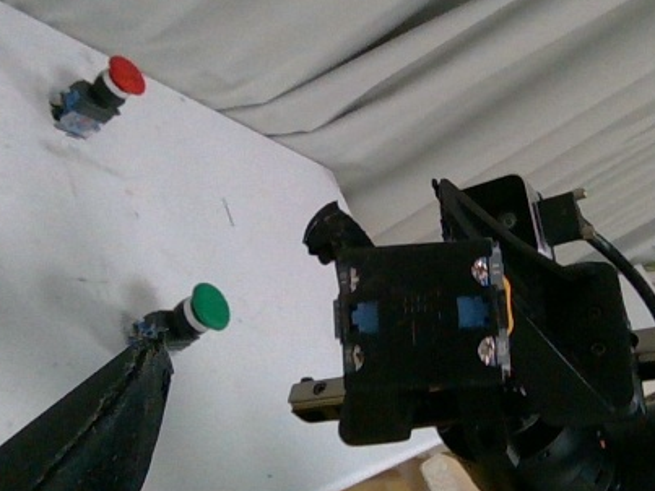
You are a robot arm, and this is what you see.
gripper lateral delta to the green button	13.6 centimeters to the left
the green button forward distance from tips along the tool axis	29.1 centimeters
